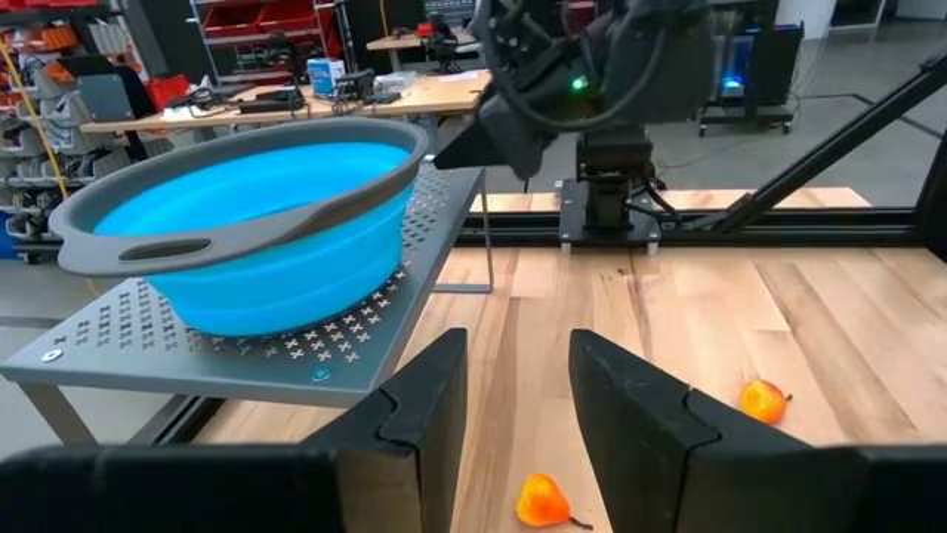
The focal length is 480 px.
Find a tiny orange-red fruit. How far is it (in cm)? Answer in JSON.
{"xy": [761, 397], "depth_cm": 36.3}
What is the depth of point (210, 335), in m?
0.275
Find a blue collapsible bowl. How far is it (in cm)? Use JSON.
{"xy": [304, 179], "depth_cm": 35.8}
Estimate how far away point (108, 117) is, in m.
2.146
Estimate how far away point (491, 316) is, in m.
0.525
